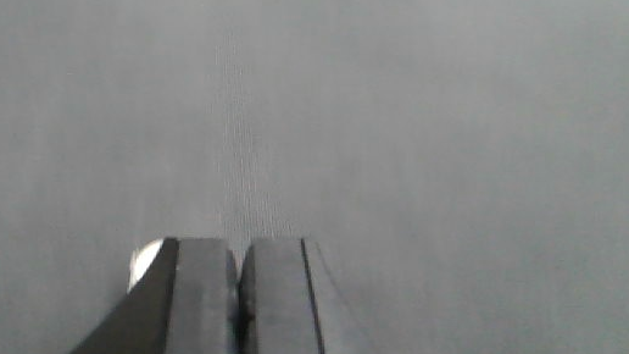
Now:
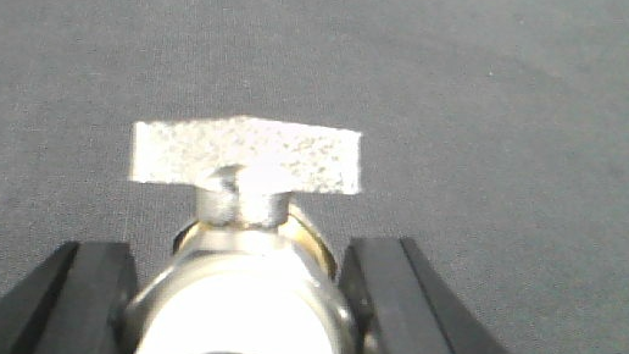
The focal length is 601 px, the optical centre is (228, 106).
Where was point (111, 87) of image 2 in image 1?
[128, 103]
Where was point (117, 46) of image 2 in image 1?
[134, 69]
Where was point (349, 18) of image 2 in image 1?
[344, 45]
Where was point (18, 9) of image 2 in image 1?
[45, 38]
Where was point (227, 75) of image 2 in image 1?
[233, 92]
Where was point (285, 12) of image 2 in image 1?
[286, 40]
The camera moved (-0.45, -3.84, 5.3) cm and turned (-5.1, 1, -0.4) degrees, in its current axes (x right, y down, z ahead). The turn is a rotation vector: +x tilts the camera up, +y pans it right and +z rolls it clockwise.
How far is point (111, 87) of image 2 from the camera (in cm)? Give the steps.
Same point in image 1: (128, 103)
Lens distortion: small
With the camera's turn undone = (128, 103) rotated by (5.1, -1, 0.4) degrees = (117, 49)
Shift in y = 49 − 87 = -38 px
Pixels from centre = 49 − 106 = -57 px
Depth = (focal length × move down − pixels from centre × move ahead) / shift = (601 × (-3.84) − (-57) × 5.3) / (-38) = (-2307.84 − (-302.1)) / (-38) = -2005.74 / (-38) = 52.8 cm
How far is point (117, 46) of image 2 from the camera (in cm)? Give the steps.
Same point in image 1: (134, 69)
Lens distortion: small
With the camera's turn undone = (134, 69) rotated by (5.1, -1, 0.4) degrees = (123, 14)
Shift in y = 14 − 46 = -32 px
Pixels from centre = 14 − 106 = -92 px
Depth = (focal length × move down − pixels from centre × move ahead) / shift = (601 × (-3.84) − (-92) × 5.3) / (-32) = (-2307.84 − (-487.6)) / (-32) = -1820.24 / (-32) = 56.9 cm
